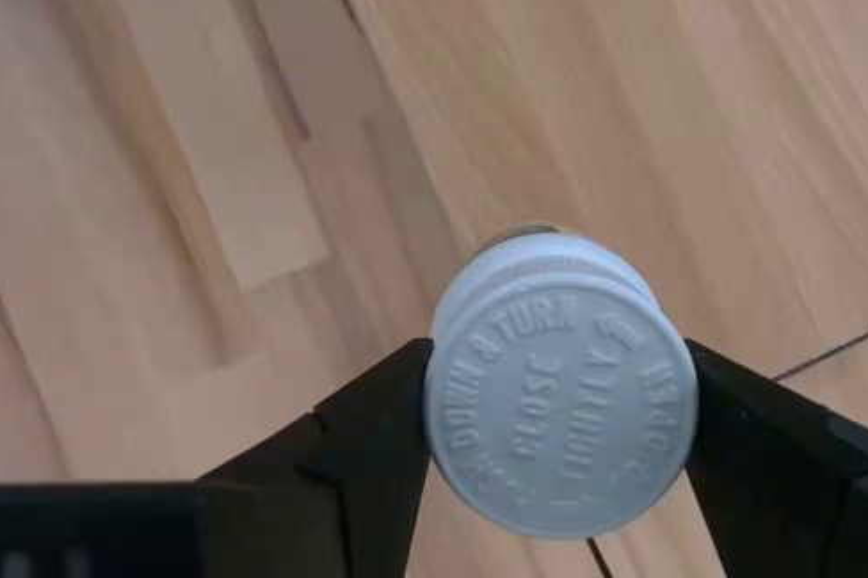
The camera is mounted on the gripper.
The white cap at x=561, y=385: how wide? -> 42 mm
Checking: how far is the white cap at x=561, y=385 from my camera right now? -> 88 mm
